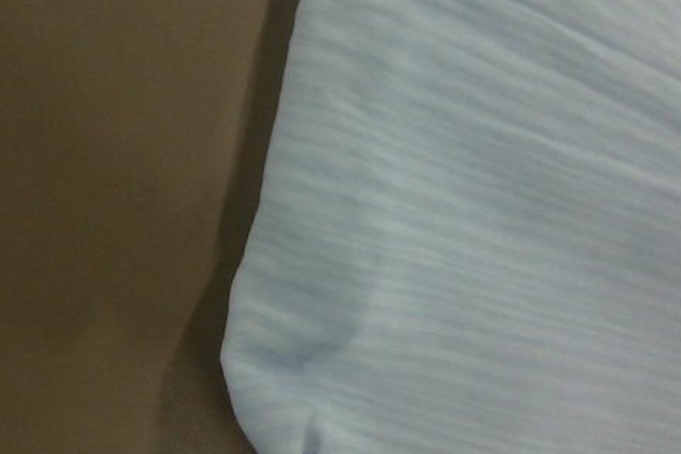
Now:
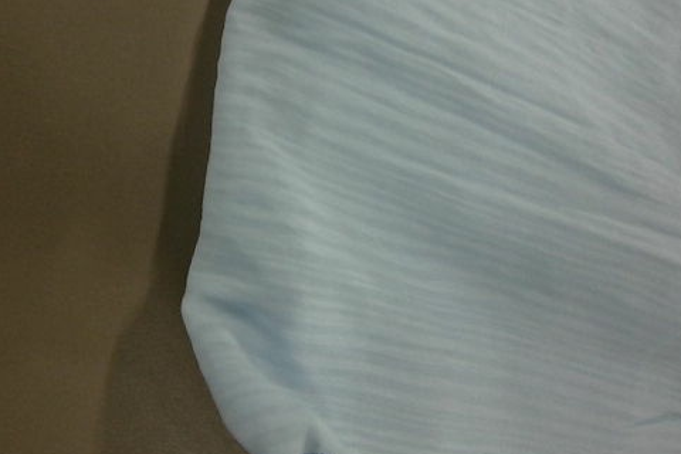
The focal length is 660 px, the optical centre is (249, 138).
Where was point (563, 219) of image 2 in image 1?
[672, 192]
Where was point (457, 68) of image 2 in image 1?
[560, 20]
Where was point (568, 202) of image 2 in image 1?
[677, 173]
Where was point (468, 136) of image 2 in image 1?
[572, 97]
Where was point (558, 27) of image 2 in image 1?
out of view
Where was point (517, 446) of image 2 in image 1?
[616, 443]
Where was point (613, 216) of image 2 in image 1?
out of view
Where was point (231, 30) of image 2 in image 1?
out of view
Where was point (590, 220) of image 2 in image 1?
out of view
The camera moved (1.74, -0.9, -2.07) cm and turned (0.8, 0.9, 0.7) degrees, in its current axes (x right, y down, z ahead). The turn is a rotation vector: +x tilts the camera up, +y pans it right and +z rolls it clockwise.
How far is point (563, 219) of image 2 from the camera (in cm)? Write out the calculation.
Same point in image 1: (672, 192)
Lens distortion: small
Without the rotation = (672, 192) rotated by (-0.8, -0.9, -0.7) degrees = (659, 196)
Parallax in x = 659 - 563 = 96 px
Pixels from centre = 659 - 249 = 410 px
Depth = (focal length · move right - pixels from centre · move ahead) / parallax = (660 · 1.74 - 410 · (-2.07)) / 96 = (1148.4 - (-848.7)) / 96 = 1997.1 / 96 = 20.8 cm
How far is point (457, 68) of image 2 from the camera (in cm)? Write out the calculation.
Same point in image 1: (560, 20)
Lens distortion: small
Without the rotation = (560, 20) rotated by (-0.8, -0.9, -0.7) degrees = (545, 27)
Parallax in x = 545 - 457 = 88 px
Pixels from centre = 545 - 249 = 296 px
Depth = (focal length · move right - pixels from centre · move ahead) / parallax = (660 · 1.74 - 296 · (-2.07)) / 88 = (1148.4 - (-612.72)) / 88 = 1761.12 / 88 = 20.0 cm
